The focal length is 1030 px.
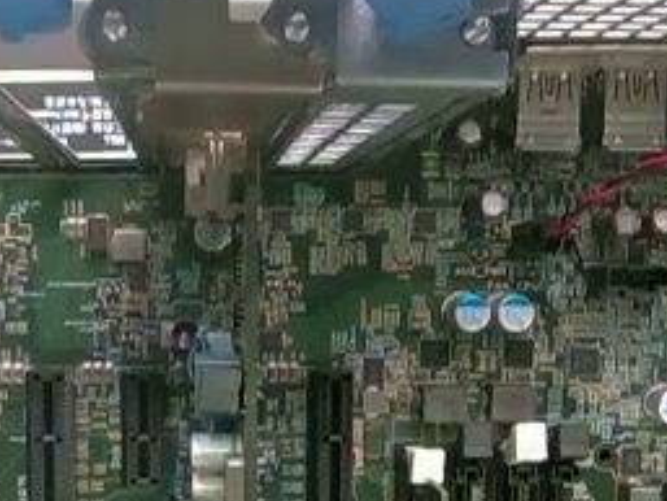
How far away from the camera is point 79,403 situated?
0.719 ft

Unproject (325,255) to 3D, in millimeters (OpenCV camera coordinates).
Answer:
(-2, 1, 227)

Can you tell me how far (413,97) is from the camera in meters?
0.126

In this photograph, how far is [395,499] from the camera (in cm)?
22.7

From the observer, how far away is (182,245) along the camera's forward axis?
0.732 feet

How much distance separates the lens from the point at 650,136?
22.2 cm

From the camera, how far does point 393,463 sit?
22.8cm

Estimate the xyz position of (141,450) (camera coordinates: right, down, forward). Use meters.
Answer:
(-0.042, 0.044, 0.219)

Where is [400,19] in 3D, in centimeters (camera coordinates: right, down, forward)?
(0.7, -2.4, 11.2)

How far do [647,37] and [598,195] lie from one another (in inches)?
1.21

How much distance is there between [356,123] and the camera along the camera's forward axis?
151 mm

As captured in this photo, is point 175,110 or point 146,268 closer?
point 175,110

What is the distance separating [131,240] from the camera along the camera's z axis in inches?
8.67

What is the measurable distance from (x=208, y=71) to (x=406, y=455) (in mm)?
123

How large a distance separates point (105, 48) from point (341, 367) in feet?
0.409

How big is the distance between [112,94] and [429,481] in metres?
0.114

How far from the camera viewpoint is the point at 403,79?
12.0 centimetres

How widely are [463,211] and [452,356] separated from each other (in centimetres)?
3.2

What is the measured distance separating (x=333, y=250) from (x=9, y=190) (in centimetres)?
7.2
